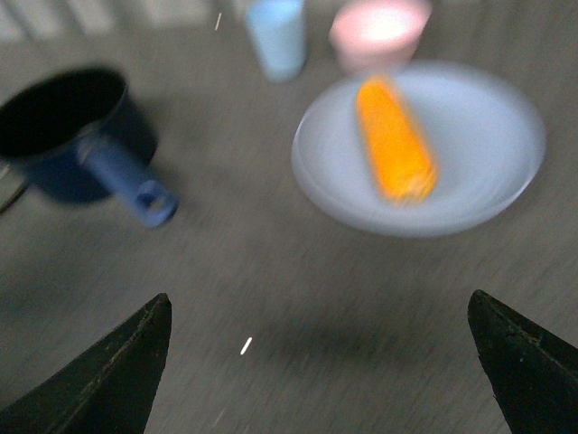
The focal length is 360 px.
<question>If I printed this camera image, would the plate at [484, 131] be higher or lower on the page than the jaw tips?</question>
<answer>Higher.</answer>
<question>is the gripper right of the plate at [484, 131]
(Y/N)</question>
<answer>N.</answer>
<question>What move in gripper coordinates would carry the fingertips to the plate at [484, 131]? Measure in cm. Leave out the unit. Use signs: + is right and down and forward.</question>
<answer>(18.7, 3.2, 28.1)</answer>
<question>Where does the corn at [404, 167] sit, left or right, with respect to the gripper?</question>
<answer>right</answer>
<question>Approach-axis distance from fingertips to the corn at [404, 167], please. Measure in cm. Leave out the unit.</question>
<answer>20.9</answer>
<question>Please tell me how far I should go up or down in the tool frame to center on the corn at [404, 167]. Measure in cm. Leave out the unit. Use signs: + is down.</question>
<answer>4.3</answer>
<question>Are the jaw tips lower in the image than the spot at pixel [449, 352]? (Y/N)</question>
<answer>N.</answer>
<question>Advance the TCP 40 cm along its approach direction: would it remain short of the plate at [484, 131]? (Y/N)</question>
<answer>N.</answer>
